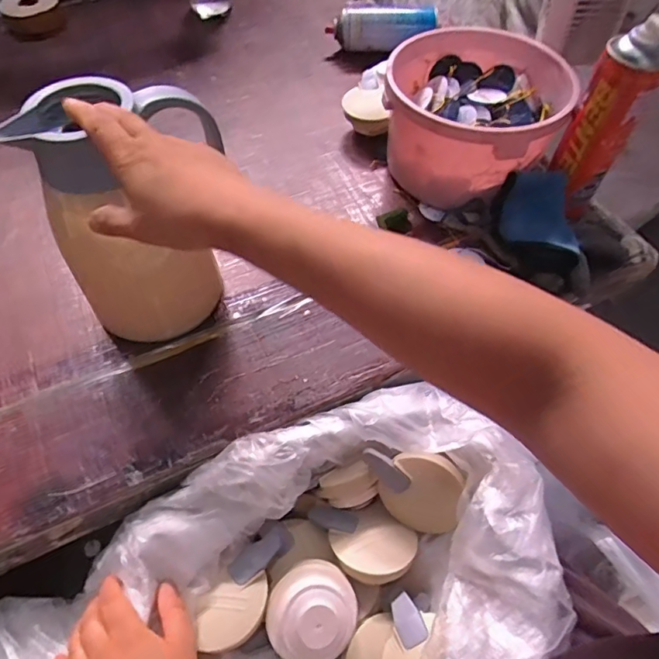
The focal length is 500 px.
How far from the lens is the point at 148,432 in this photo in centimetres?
48.6

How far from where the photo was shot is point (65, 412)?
49.5cm

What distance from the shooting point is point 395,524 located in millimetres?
510

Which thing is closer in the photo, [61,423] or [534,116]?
[61,423]

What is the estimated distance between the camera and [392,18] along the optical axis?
32.56 inches

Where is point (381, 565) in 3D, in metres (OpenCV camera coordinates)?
(0.050, 0.225, 0.480)

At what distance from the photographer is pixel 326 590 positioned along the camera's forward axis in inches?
17.78

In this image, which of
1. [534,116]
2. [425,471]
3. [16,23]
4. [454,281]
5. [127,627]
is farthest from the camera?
[16,23]

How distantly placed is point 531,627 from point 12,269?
638 mm

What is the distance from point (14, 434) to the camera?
483 mm

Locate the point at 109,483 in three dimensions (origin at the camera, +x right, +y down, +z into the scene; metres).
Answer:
(-0.200, 0.140, 0.458)

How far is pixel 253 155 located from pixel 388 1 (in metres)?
0.65

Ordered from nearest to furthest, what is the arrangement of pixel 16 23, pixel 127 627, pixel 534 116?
1. pixel 127 627
2. pixel 534 116
3. pixel 16 23

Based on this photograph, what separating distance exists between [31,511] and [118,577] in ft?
0.32

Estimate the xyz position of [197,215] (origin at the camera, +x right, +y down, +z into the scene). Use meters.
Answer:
(-0.082, -0.070, 0.311)

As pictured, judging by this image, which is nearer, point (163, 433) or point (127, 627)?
point (127, 627)

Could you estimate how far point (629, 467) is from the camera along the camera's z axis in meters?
0.22

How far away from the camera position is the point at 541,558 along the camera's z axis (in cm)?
41.9

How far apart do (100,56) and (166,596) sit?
86.6 cm

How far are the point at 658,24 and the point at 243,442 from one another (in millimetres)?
555

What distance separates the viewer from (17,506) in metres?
0.44

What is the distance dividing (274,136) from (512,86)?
0.34 metres
